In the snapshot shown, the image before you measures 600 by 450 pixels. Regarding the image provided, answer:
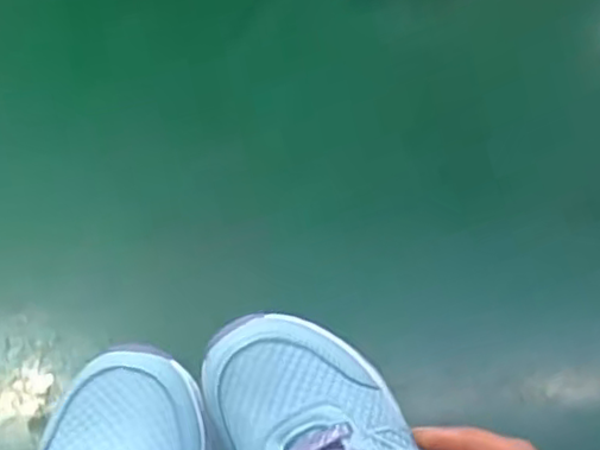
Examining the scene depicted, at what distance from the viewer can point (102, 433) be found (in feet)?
1.013

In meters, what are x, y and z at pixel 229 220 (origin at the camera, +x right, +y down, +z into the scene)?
(-0.061, -0.004, 0.646)

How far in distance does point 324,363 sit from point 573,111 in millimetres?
536

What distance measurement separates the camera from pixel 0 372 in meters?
0.490

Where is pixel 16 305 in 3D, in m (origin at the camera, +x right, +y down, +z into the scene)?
(-0.201, 0.057, 0.529)

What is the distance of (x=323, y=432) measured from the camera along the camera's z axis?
31.8cm

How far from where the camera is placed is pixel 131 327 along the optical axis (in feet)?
1.735

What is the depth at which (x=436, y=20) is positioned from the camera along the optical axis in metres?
0.810

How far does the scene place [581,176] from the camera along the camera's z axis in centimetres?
74.4

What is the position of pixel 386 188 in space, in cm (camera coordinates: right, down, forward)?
(8.0, -3.4, 70.8)

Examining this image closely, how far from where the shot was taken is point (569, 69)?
77.6cm

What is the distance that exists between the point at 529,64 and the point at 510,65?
0.021m

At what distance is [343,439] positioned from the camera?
0.316 metres

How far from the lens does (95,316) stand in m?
0.531
